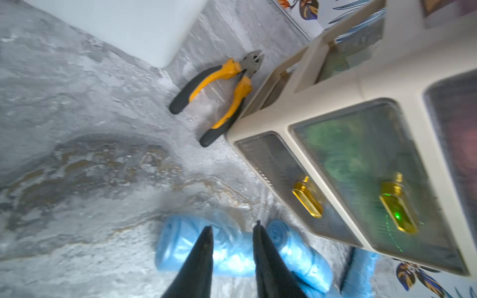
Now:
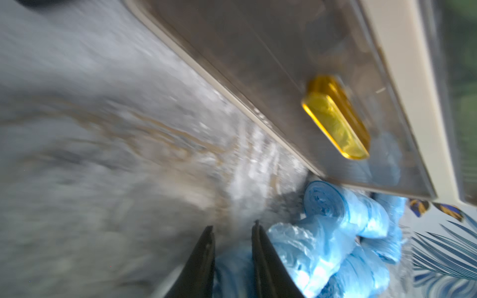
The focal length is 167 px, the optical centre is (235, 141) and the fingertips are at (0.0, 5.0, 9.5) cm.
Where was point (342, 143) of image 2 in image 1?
[310, 209]
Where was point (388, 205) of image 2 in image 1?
[362, 263]
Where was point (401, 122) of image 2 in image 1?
[331, 206]
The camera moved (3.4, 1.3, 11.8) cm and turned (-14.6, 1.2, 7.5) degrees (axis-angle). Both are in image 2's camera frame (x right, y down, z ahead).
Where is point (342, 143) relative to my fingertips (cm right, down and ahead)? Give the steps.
Same point in image 1: (310, 209)
Lens distortion: small
Corrected for the turn = (310, 209) rotated by (14.6, -1.2, -7.5) degrees = (307, 154)
Shift in x = 307 - 342 = -35 px
Pixels from centre = 307 - 235 = 72 px
Depth = (focal length * move right - pixels from centre * move ahead) / shift = (167 * 3.4 - 72 * 11.8) / (-35) = (567.8 - 849.6) / (-35) = -281.8 / (-35) = 8.1 cm
Right of the camera = (x - centre x) * depth / focal length = (342 - 235) * 8.1 / 167 = 5.2 cm
Down from the camera = (y - centre y) * depth / focal length = (143 - 141) * 8.1 / 167 = 0.1 cm
From the fingertips = (right, down, depth) - fingertips = (5.2, 0.1, 8.1) - (0.0, 5.0, 9.5) = (5.2, -4.9, -1.4) cm
Between the fingers? no
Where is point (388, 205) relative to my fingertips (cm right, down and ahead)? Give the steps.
Same point in image 1: (362, 263)
Lens distortion: small
Corrected for the turn = (362, 263) rotated by (14.6, -1.2, -7.5) degrees = (352, 192)
Shift in x = 352 - 388 = -36 px
Pixels from centre = 352 - 235 = 117 px
Depth = (focal length * move right - pixels from centre * move ahead) / shift = (167 * 3.4 - 117 * 11.8) / (-36) = (567.8 - 1380.6) / (-36) = -812.8 / (-36) = 22.6 cm
Right of the camera: about 20.9 cm
Down from the camera: about 8.2 cm
From the fingertips = (right, down, depth) - fingertips = (20.9, 8.2, 22.6) - (0.0, 5.0, 9.5) = (20.9, 3.2, 13.1) cm
Between the fingers? no
